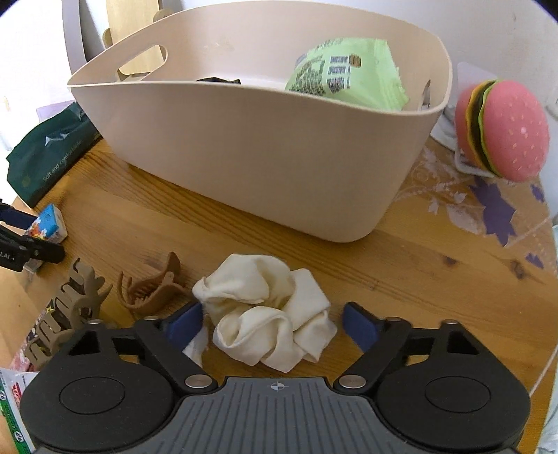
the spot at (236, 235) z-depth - 0.18 metres
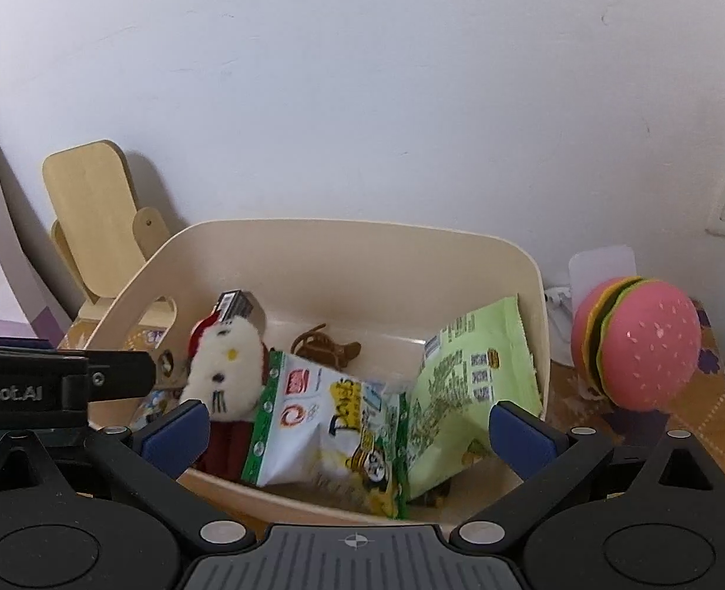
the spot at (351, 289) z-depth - 0.33 metres
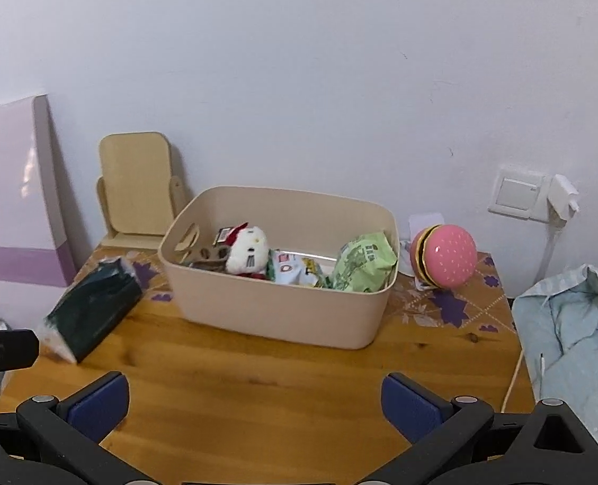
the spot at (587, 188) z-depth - 0.56 metres
